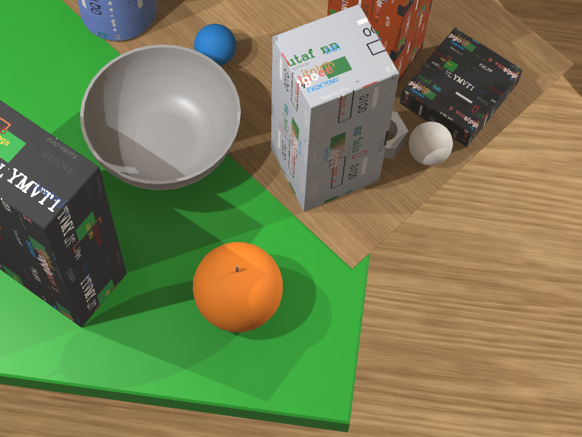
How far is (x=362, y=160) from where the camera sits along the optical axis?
1.08 meters

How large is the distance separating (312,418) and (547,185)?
1.06 meters

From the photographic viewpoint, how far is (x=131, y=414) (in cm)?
183.2

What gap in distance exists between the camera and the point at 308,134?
39.26 inches

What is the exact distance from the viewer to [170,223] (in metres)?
1.12

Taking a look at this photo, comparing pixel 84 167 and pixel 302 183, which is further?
pixel 302 183

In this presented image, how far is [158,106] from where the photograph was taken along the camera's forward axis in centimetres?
116.4

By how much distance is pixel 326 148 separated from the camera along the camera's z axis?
103.1cm

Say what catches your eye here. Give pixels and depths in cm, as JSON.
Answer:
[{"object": "bowl", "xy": [161, 116], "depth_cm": 116.0}]

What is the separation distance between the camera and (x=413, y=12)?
1084 mm

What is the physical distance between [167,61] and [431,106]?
24.5cm

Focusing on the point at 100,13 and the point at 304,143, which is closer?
the point at 304,143

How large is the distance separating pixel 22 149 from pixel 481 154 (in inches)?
48.12

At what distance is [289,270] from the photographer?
1.10 m

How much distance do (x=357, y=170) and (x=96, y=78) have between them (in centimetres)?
24.8

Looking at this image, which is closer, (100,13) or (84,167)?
(84,167)

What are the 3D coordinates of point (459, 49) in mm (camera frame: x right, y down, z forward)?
(158, -158, 1173)

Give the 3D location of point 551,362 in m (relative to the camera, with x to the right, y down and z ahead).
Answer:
(0.391, 0.216, 1.880)
